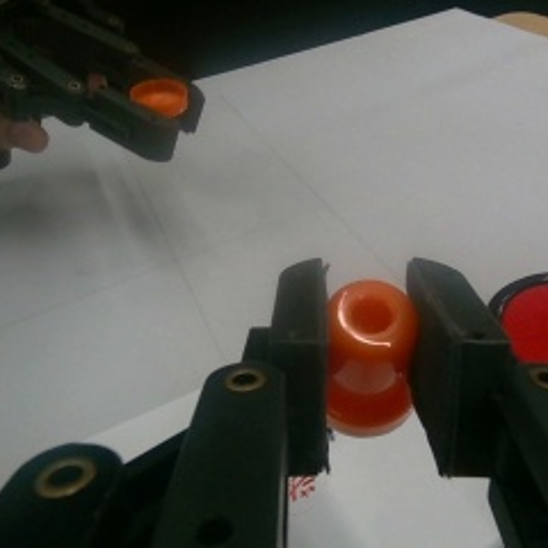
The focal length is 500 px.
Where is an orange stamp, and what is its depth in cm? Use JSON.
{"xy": [368, 352], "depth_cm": 9.0}
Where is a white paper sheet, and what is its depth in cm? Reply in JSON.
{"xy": [377, 503], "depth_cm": 16.6}
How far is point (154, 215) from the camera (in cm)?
30.7
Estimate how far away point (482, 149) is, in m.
0.326
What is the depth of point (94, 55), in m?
0.250
